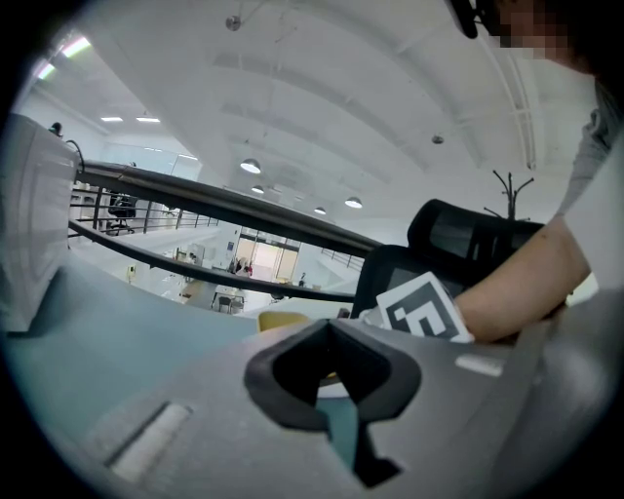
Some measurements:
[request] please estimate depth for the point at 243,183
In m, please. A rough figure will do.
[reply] The point at 243,183 sits about 5.60 metres away.
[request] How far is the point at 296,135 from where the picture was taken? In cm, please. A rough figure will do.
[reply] The camera is 344 centimetres from the point at 296,135.
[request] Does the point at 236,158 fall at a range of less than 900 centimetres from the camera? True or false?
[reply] true
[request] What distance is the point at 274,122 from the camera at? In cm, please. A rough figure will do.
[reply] It's about 303 centimetres away.
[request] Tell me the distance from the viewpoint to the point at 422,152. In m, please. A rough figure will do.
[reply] Roughly 2.83 metres.
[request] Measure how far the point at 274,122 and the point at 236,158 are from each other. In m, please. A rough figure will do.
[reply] I get 2.32 metres.
